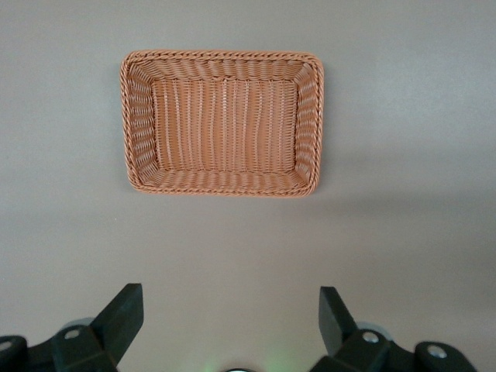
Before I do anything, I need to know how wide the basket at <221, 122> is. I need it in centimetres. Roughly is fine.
roughly 24 centimetres

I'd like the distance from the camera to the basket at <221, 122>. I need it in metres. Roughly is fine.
It's 0.57 metres away.

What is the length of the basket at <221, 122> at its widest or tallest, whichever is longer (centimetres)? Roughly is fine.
My estimate is 34 centimetres.

